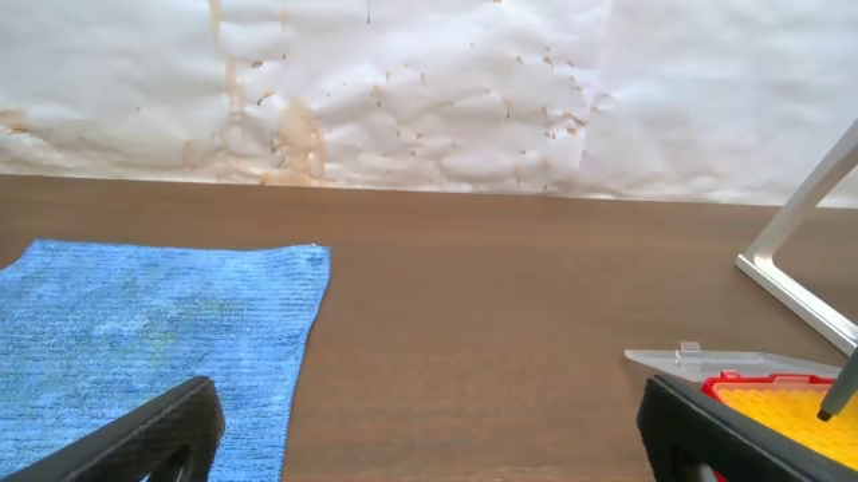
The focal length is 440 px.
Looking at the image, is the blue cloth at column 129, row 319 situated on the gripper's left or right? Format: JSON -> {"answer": "left"}
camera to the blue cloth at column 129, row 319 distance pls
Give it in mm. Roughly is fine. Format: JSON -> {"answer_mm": 351}
